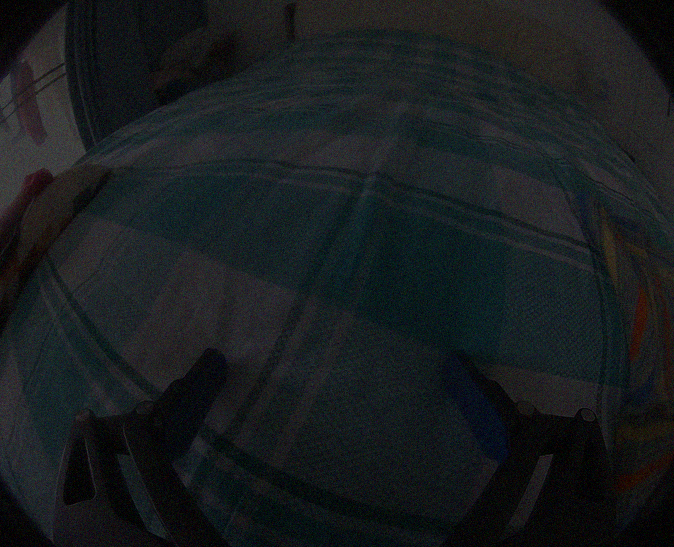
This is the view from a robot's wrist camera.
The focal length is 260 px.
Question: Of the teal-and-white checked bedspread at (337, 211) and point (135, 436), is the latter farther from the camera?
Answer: Nope

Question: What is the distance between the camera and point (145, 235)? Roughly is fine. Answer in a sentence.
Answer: I'd estimate 144 millimetres.

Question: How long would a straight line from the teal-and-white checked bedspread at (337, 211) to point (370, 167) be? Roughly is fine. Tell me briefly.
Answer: Best guess: 57 millimetres.

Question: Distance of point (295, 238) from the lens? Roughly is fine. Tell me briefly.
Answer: Around 127 millimetres.

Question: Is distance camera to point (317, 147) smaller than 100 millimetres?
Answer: Nope

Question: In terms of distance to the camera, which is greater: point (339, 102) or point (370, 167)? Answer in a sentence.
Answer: Point (339, 102) is the farther one.

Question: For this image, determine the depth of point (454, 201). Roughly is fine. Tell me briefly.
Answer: Looks like 143 millimetres.

